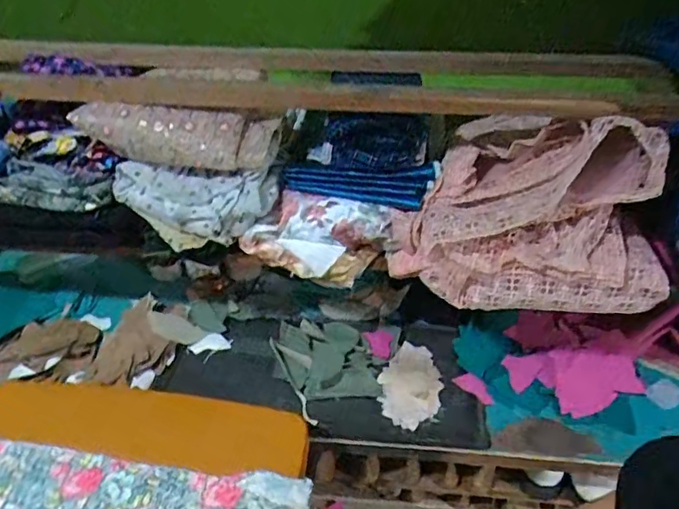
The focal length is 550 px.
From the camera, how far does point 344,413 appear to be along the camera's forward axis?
0.84m

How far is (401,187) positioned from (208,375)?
47.6 cm

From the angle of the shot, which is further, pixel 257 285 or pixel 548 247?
pixel 257 285

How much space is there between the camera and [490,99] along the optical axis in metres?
0.61

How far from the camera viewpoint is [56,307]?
102.8 cm

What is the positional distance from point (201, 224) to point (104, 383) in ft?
1.23

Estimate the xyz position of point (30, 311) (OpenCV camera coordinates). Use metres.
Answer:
(-0.564, 0.103, 1.009)

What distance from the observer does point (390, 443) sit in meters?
0.83

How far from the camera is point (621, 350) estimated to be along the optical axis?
89.9 centimetres

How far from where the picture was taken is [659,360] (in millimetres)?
926

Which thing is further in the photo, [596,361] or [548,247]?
[596,361]

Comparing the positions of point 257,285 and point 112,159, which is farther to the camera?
point 257,285

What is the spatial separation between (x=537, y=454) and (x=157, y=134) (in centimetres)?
68.6

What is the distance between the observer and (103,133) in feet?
2.15

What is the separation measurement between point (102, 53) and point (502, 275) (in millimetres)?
646

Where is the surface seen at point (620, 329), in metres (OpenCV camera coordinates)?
(0.461, 0.124, 0.907)

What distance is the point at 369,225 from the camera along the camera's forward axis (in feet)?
2.31

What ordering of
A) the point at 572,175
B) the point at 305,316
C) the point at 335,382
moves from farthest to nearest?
1. the point at 305,316
2. the point at 335,382
3. the point at 572,175

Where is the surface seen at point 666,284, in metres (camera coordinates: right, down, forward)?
(0.386, 0.036, 0.653)

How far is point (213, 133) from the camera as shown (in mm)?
661

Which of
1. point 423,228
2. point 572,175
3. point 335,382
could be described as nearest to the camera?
point 572,175

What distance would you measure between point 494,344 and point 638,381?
228 mm

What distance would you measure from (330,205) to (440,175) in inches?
5.77
